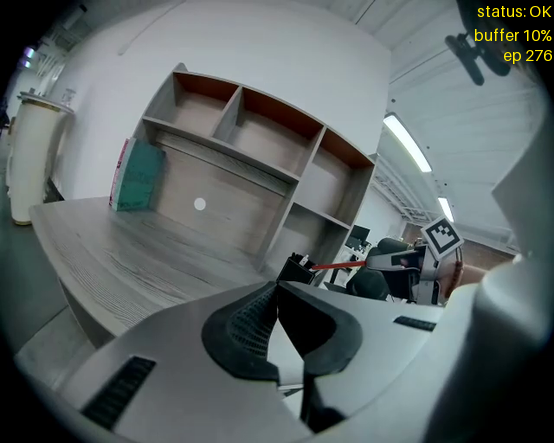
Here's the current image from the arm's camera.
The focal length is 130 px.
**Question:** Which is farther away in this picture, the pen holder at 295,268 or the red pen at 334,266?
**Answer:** The pen holder.

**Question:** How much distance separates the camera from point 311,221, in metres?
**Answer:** Around 0.566 m.

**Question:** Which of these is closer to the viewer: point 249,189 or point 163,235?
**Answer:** Point 163,235.

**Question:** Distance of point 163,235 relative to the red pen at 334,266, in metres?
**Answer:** Around 0.511 m.

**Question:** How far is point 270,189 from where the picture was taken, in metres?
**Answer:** Around 0.509 m.

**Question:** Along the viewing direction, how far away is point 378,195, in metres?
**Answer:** Around 3.429 m.

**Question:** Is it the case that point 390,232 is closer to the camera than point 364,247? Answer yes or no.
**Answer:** No.

